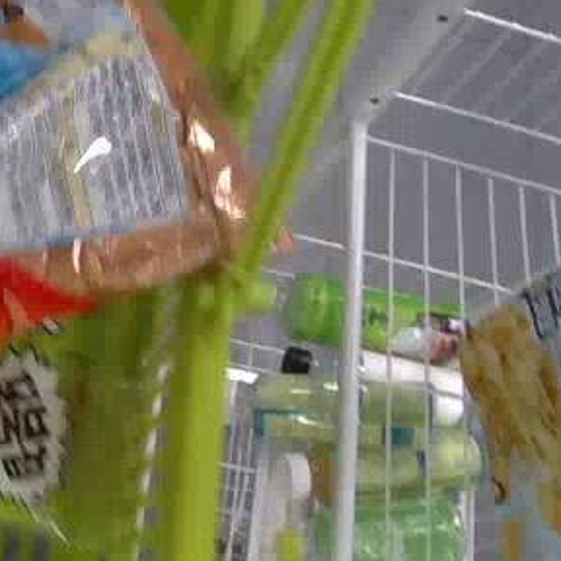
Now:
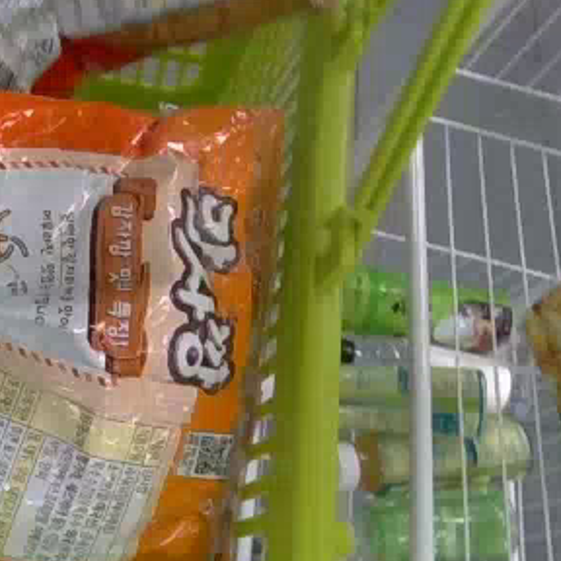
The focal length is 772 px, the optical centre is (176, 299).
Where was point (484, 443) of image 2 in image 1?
[436, 456]
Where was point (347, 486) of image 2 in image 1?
[299, 494]
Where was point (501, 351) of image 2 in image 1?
[455, 366]
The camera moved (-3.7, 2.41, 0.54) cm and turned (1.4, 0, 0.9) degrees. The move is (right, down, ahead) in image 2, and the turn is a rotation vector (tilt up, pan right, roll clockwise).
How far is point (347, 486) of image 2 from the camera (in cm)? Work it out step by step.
Same point in image 1: (299, 494)
Lens distortion: small
Without the rotation = (299, 494) rotated by (-1.4, 0, -0.9) degrees = (303, 512)
Shift in x = 303 − 347 = -44 px
Pixels from centre = 303 − 176 = 127 px
Depth = (focal length × move right − pixels from centre × move ahead) / shift = (772 × (-3.7) − 127 × 0.54) / (-44) = (-2856.4 − 68.58) / (-44) = -2924.98 / (-44) = 66.5 cm
